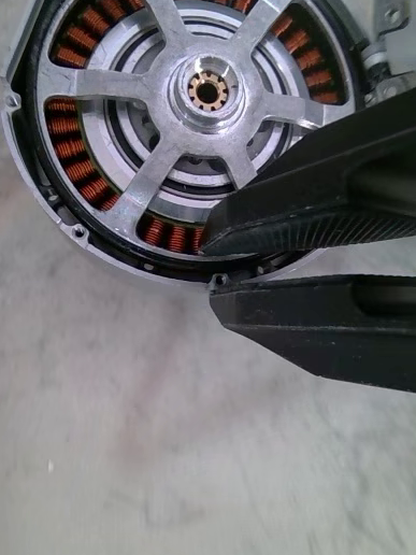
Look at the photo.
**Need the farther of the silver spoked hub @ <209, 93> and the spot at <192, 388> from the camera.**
the spot at <192, 388>

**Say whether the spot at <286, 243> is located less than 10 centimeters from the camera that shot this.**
yep

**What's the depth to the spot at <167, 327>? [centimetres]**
14.4 centimeters

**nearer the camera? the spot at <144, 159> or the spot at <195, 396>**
the spot at <144, 159>

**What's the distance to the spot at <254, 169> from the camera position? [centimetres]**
11.4 centimeters

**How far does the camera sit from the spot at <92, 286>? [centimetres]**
15.0 centimeters

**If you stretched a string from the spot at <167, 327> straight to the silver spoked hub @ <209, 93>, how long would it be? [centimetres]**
7.3 centimeters

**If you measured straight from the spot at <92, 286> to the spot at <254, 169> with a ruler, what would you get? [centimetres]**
7.2 centimeters

